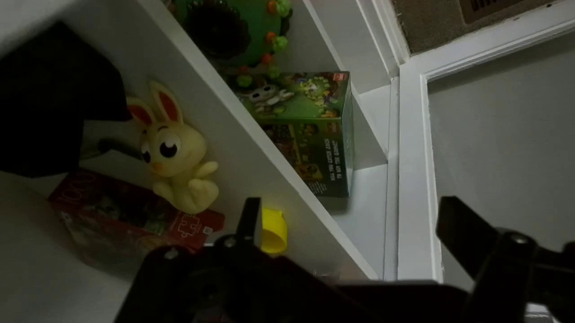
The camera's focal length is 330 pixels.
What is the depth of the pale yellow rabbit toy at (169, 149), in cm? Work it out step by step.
Real size ≈ 11.0 cm
Edges: (146, 105), (203, 210)
Size in the image = √((203 - 146)² + (210 - 105)²) = 119 px
Distance from the camera = focal length · real size / size in the image = 330 · 11.0 / 119 = 30.5 cm
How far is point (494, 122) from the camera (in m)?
0.62
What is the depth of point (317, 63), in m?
0.54
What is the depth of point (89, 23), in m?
0.24
